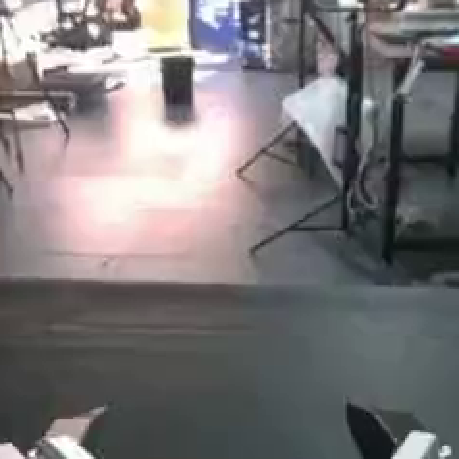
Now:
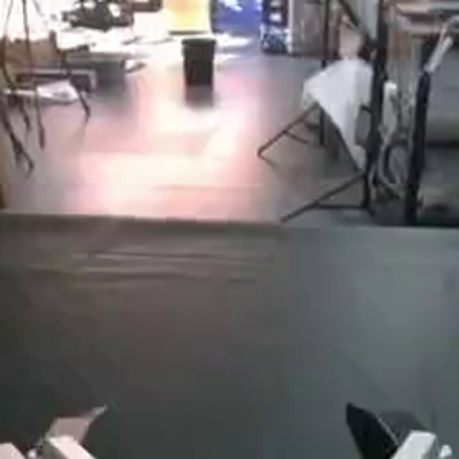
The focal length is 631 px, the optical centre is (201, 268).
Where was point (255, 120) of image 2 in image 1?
[234, 139]
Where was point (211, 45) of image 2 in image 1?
[189, 63]
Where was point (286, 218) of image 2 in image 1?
[266, 241]
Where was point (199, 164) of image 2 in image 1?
[179, 186]
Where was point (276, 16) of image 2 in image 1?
[254, 33]
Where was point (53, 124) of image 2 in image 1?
[32, 147]
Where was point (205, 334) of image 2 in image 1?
[156, 420]
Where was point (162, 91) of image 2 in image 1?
[142, 110]
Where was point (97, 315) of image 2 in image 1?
[46, 398]
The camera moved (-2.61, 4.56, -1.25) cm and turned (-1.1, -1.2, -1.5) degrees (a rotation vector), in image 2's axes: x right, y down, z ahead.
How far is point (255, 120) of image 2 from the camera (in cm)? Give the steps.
In image 1: (234, 139)
Lens distortion: small
Corrected for the turn = (234, 139) rotated by (1.1, 1.2, 1.5) degrees = (251, 127)
Disparity in y = 127 - 120 = 7 px, too small to triangulate
Estimated depth ≈ 416.2 cm
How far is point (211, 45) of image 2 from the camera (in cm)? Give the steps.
In image 1: (189, 63)
Lens distortion: small
Corrected for the turn = (189, 63) rotated by (1.1, 1.2, 1.5) degrees = (208, 49)
Disparity in y = 49 - 45 = 4 px, too small to triangulate
Estimated depth ≈ 522.7 cm
